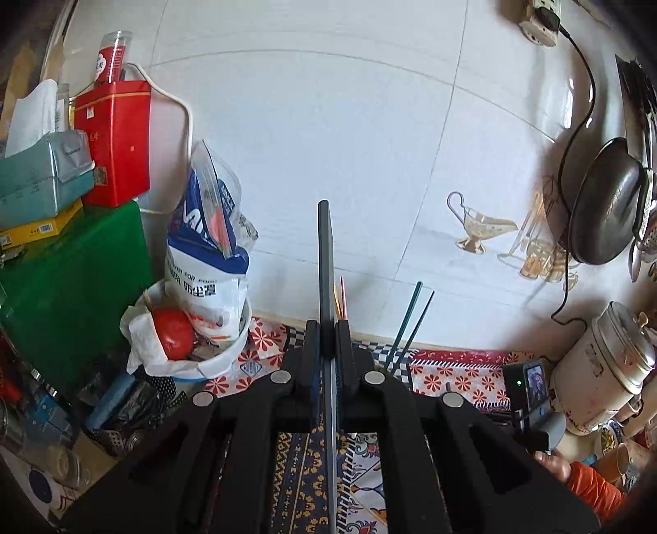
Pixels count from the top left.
Question: What's the range from the camera to point (412, 82)?
Answer: ~23.3cm.

Question: How far is point (214, 406) from point (444, 331)?
Answer: ~45.9cm.

Question: how far away is point (472, 140) from the camera in this shot
Answer: ~25.8cm.

Question: Give the depth of point (446, 123) relative to the camera.
Answer: ~25.3cm.

